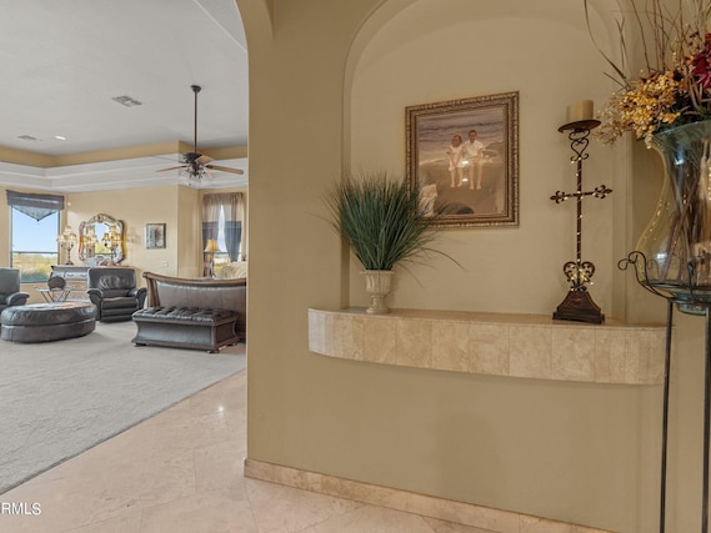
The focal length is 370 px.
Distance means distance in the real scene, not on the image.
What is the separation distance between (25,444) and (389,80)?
329 centimetres

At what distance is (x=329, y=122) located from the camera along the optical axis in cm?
193

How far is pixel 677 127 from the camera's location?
122 centimetres

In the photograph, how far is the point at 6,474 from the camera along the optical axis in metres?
2.08

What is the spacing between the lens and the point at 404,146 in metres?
2.02

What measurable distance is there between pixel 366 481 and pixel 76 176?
29.6ft

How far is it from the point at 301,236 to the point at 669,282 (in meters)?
1.56

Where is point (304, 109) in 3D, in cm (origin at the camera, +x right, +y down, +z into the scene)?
(-28, -85, 197)

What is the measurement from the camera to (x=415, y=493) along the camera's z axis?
6.04 feet

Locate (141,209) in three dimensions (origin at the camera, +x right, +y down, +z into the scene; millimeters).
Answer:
(-4858, -1306, 8268)

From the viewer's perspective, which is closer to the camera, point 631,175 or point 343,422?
point 631,175

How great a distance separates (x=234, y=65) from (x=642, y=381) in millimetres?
4513

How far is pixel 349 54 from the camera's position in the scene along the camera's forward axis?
190 cm

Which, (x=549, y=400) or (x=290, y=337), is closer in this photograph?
(x=549, y=400)

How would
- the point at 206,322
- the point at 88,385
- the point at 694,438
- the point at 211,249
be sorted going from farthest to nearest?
the point at 211,249 → the point at 206,322 → the point at 88,385 → the point at 694,438

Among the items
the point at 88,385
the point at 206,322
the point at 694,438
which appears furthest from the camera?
the point at 206,322

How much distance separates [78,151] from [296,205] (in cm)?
809

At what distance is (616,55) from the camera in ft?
5.41

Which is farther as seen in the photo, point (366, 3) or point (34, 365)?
point (34, 365)

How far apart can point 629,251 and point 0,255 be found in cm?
1093

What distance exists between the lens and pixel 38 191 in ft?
27.8

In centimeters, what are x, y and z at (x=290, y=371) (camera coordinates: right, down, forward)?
(-36, 58, 203)

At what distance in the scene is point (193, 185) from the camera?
8275 millimetres
